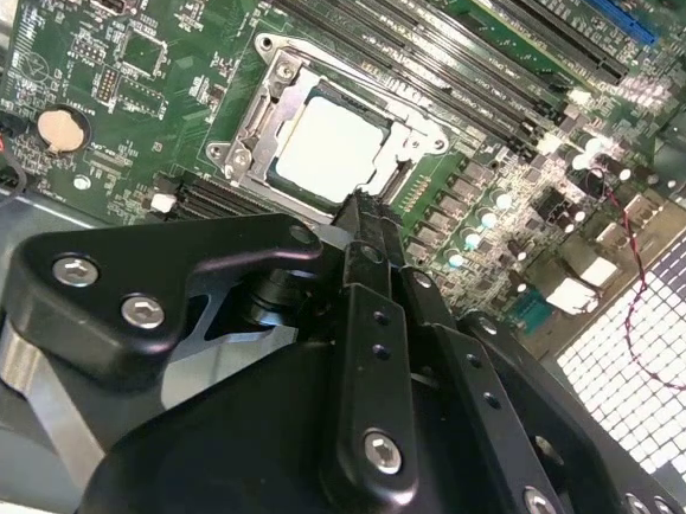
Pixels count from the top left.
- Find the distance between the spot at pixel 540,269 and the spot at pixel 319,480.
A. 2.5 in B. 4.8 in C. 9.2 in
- C. 9.2 in
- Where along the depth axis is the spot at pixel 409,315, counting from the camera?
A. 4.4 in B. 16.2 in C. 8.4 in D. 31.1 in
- A. 4.4 in
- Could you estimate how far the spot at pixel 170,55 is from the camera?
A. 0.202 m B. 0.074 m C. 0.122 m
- A. 0.202 m
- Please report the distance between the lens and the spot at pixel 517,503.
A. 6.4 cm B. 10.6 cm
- A. 6.4 cm
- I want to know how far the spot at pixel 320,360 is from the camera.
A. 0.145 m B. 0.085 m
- B. 0.085 m
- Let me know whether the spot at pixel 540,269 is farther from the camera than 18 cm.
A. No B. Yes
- B. Yes
